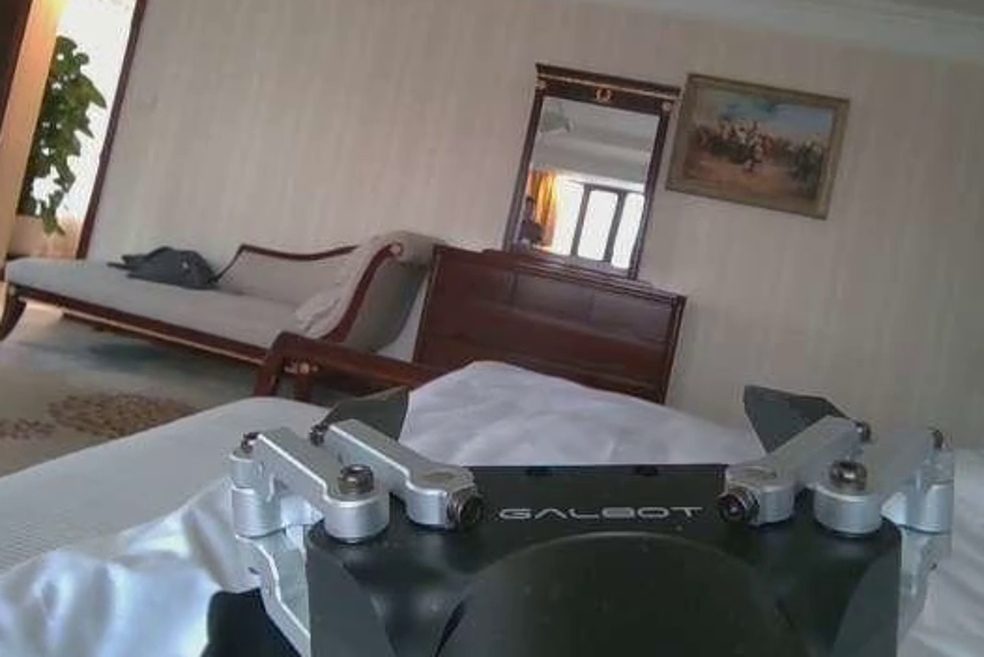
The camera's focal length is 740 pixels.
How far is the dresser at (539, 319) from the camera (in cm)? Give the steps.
Actual size ≈ 109.0 cm
Opposite edges: (425, 303), (675, 340)
Size in pixels = √((675 − 425)² + (340 − 303)²) = 253 px
Depth = focal length × actual size / size in pixels = 740 × 109.0 / 253 = 318.8 cm
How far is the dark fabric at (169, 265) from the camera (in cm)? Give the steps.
Actual size ≈ 46.9 cm
Opposite edges: (122, 257), (214, 274)
Size in pixels = √((214 − 122)² + (274 − 257)²) = 94 px
Depth = focal length × actual size / size in pixels = 740 × 46.9 / 94 = 369.2 cm
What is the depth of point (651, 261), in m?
3.551
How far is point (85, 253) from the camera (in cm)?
391.6
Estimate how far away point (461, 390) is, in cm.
143.6
